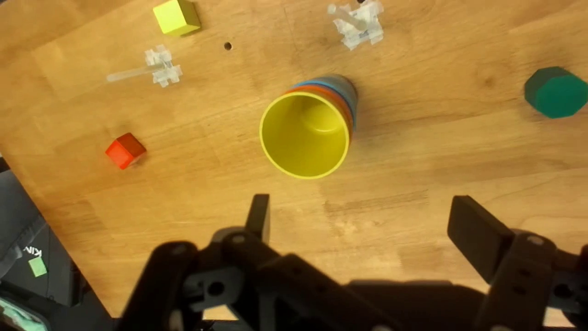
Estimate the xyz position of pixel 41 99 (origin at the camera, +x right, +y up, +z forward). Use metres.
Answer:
(-0.396, 0.106, 0.527)

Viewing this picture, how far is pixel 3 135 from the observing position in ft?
1.94

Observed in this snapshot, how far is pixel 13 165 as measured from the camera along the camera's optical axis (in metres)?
0.62

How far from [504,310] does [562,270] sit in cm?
5.4

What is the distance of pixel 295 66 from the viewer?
38.5cm

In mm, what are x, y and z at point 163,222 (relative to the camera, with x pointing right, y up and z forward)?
(-223, -93, 569)

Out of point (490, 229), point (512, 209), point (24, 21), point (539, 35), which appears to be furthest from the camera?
point (24, 21)

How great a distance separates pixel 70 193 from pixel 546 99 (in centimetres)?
70.5

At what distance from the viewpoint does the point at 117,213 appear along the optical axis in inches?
23.37

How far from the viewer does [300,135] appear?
35.0 cm

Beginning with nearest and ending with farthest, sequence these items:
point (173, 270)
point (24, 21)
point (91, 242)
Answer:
point (173, 270) < point (24, 21) < point (91, 242)

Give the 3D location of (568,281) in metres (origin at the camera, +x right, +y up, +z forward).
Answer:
(0.090, -0.038, 0.112)

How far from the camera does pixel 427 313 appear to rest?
0.09m

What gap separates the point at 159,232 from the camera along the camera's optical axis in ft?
1.92

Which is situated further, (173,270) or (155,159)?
(155,159)

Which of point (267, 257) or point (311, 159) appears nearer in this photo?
point (267, 257)

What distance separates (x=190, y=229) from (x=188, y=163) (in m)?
0.12

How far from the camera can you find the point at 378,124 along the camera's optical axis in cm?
38.7

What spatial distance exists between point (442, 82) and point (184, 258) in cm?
32.7

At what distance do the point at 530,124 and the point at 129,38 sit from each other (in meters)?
0.47

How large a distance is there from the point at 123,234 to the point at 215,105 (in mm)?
340

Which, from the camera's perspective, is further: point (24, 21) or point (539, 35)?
point (24, 21)

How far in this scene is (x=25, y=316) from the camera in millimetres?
1587
